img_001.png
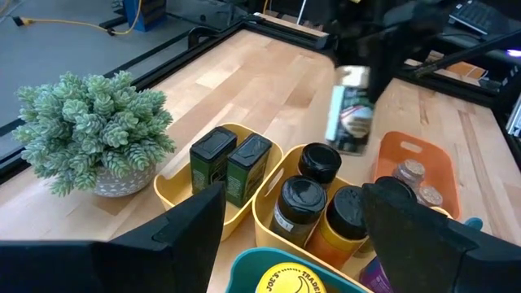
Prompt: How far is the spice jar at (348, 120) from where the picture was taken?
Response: 13.3 inches

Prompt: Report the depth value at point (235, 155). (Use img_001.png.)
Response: 11.7 inches

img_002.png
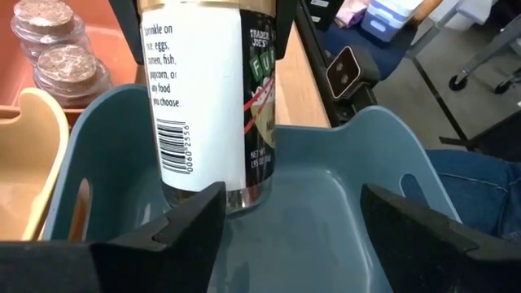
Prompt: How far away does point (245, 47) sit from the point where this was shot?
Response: 3.7 inches

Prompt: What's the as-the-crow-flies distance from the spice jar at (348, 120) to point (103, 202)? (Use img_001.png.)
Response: 12.8 inches

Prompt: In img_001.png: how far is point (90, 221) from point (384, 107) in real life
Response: 23.1 inches

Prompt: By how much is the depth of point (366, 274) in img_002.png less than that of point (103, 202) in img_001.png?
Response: 5.1 inches

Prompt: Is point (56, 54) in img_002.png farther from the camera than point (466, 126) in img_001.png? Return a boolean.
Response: false

